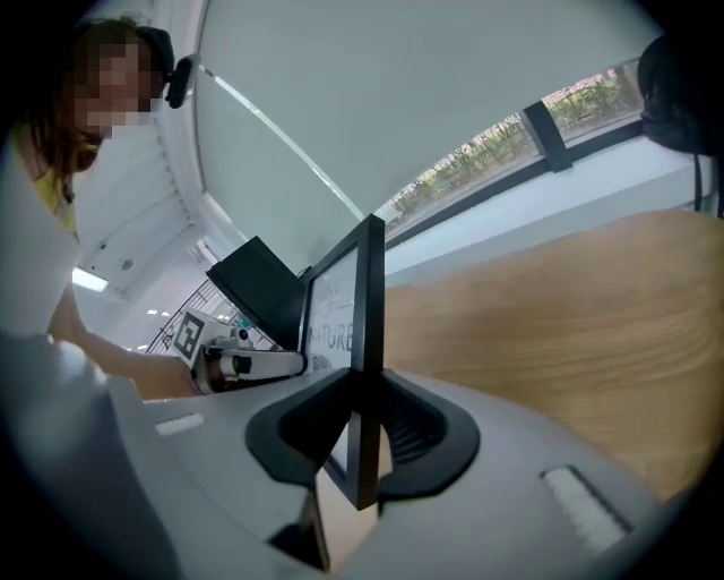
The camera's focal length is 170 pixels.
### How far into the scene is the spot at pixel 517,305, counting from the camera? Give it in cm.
Approx. 17.3 cm

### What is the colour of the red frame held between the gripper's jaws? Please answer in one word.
Black

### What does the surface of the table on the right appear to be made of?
The table surface appears to be made of wood.

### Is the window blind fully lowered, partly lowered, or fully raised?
Partly lowered

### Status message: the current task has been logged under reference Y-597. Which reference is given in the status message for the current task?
The reference given for the current task is Y-597.

